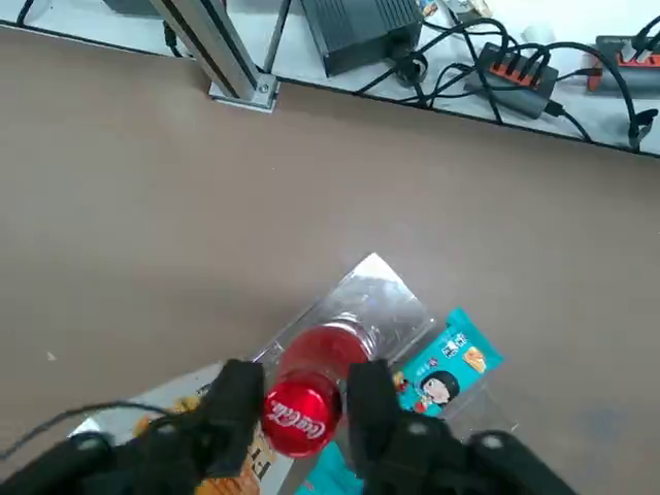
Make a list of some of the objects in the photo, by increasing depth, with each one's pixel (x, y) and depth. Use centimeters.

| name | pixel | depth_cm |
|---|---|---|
| clear plastic bag | [372, 296] | 32.4 |
| blue snack packet | [461, 355] | 33.3 |
| black power cable | [638, 43] | 44.5 |
| black power cable | [633, 132] | 44.7 |
| black power adapter box | [641, 77] | 44.9 |
| black power cable | [517, 47] | 45.4 |
| black power adapter box | [347, 34] | 45.8 |
| black power adapter box | [528, 92] | 45.8 |
| black power cable | [554, 108] | 46.3 |
| black power cable | [466, 70] | 47.6 |
| black power cable | [169, 34] | 51.9 |

